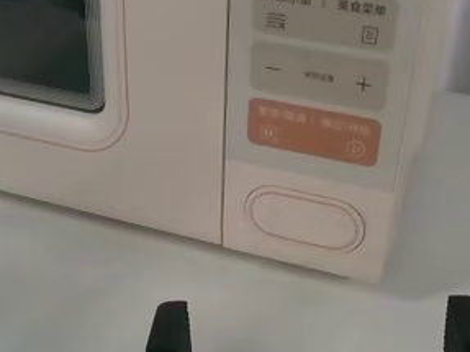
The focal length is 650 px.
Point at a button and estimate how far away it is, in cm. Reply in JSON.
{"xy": [303, 220], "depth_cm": 30.3}
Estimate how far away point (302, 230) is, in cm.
30.5
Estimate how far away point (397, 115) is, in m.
0.27
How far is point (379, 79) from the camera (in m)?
0.26
